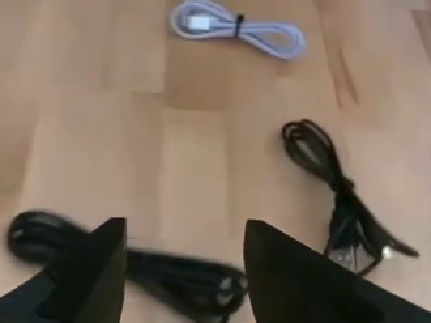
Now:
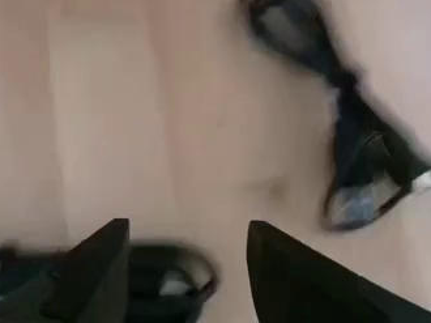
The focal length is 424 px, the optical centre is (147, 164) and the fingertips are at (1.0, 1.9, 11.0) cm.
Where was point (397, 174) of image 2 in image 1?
[370, 249]
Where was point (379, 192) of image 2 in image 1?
[357, 254]
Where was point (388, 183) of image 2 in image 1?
[364, 253]
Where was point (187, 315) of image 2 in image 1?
[232, 304]
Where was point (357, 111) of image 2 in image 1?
[345, 203]
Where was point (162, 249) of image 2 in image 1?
[217, 264]
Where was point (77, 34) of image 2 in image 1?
[181, 135]
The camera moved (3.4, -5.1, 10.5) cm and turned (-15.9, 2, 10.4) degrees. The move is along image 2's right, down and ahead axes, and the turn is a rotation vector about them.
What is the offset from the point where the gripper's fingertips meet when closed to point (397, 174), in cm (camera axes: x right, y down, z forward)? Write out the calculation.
Same point in image 1: (370, 249)
Lens distortion: small
Without the rotation = (370, 249) rotated by (15.9, -2, -10.4) degrees = (351, 91)
Disparity in y = 91 - 174 = -83 px
Pixels from centre = 91 - 164 = -73 px
Depth = (focal length * move down - pixels from centre * move ahead) / disparity = (424 * (-5.1) - (-73) * 10.5) / (-83) = (-2162.4 - (-766.5)) / (-83) = -1395.9 / (-83) = 16.8 cm
Right of the camera = (x - centre x) * depth / focal length = (397 - 147) * 16.8 / 424 = 9.9 cm
Down from the camera = (y - centre y) * depth / focal length = (174 - 164) * 16.8 / 424 = 0.4 cm
Offset = (right, down, depth) - fingertips = (9.9, 0.4, 16.8) - (1.0, 1.9, 11.0) = (8.9, -1.5, 5.8) cm
Between the fingers? no
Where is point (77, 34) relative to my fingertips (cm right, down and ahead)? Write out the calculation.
Same point in image 1: (181, 135)
Lens distortion: small
Without the rotation = (181, 135) rotated by (15.9, -2, -10.4) degrees = (150, 7)
Disparity in x = 150 - 77 = 73 px
Pixels from centre = 150 - 147 = 3 px
Depth = (focal length * move right - pixels from centre * move ahead) / disparity = (424 * 3.4 - 3 * 10.5) / 73 = (1441.6 - 31.5) / 73 = 1410.1 / 73 = 19.3 cm
Right of the camera = (x - centre x) * depth / focal length = (77 - 147) * 19.3 / 424 = -3.2 cm
Down from the camera = (y - centre y) * depth / focal length = (34 - 164) * 19.3 / 424 = -5.9 cm
Offset = (right, down, depth) - fingertips = (-3.2, -5.9, 19.3) - (1.0, 1.9, 11.0) = (-4.2, -7.8, 8.3) cm
Between the fingers? no
